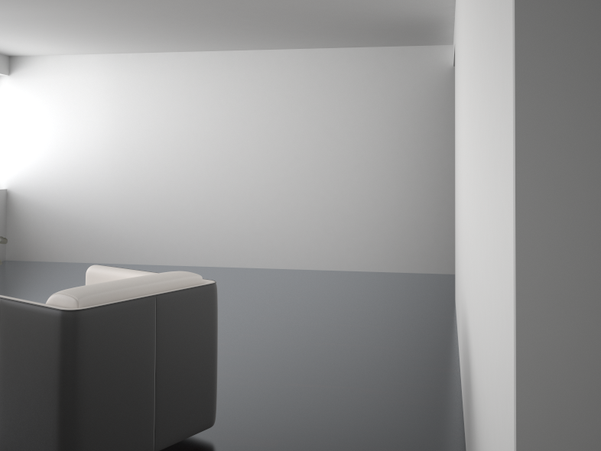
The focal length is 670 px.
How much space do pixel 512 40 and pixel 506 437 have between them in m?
0.53

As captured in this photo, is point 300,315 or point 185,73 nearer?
point 300,315

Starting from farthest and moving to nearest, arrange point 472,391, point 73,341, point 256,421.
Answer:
point 256,421, point 73,341, point 472,391

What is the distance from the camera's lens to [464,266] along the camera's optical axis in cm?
299

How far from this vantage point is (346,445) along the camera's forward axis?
2926 millimetres

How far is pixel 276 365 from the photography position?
13.4 feet

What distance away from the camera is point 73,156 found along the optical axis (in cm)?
819

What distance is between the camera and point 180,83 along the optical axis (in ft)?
25.7

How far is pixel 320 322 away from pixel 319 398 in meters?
1.63

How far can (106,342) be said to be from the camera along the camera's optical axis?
2520 mm

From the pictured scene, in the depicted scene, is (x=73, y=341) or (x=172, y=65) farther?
(x=172, y=65)

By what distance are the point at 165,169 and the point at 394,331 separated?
13.4 ft

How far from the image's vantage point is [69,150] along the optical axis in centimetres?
819

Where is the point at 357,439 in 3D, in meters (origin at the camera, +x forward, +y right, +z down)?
(2.99, 0.25, 0.90)

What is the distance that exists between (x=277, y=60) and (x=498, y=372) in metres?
6.84

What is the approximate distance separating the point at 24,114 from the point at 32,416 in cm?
654

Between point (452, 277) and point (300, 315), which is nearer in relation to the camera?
point (300, 315)

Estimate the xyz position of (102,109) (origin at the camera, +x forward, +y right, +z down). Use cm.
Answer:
(806, -237, -139)

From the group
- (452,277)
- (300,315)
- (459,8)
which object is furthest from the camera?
(452,277)

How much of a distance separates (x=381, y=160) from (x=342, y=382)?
13.2 ft

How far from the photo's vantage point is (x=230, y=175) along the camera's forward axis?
7785mm

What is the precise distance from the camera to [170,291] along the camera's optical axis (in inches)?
109

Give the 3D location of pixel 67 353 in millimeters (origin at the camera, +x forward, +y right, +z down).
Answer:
(2428, -801, 435)
